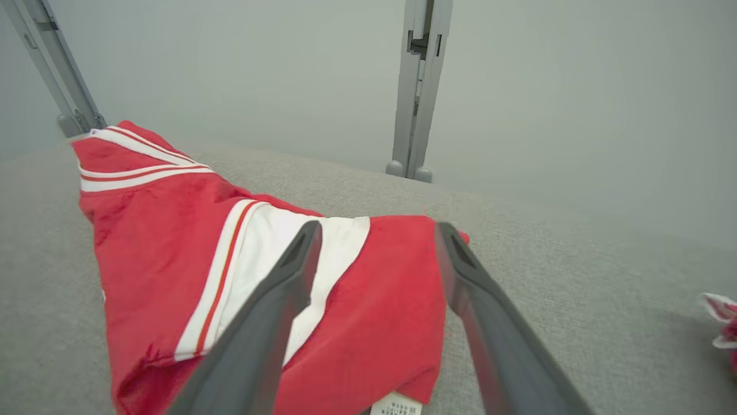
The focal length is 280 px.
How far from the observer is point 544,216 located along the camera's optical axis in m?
0.313

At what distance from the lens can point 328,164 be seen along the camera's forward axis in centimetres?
39.3

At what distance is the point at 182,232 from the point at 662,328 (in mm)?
369

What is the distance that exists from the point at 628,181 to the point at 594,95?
0.190 m

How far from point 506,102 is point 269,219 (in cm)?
49.3

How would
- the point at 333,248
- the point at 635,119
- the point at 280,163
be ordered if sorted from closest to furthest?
the point at 333,248, the point at 280,163, the point at 635,119

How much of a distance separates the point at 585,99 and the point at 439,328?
1.768 ft

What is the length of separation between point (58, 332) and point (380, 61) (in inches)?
22.70

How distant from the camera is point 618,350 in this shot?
0.186m

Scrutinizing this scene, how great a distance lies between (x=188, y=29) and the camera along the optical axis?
626mm

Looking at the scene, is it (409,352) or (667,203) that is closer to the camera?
(409,352)

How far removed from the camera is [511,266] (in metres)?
0.243

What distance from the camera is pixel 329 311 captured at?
0.179m

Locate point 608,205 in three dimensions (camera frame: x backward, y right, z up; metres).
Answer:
(-0.574, 0.492, 0.007)

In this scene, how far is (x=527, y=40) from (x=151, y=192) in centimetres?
57.1

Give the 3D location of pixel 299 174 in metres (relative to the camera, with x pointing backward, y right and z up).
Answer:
(-0.359, -0.088, 0.043)

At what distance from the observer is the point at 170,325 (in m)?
0.163

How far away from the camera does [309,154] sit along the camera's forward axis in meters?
0.723

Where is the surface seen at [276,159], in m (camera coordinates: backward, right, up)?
(-0.393, -0.127, 0.067)

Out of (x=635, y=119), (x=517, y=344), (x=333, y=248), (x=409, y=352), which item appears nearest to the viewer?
(x=517, y=344)

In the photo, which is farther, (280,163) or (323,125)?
(323,125)

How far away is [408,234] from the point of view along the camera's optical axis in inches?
7.87

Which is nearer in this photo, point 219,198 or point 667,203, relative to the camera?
point 219,198
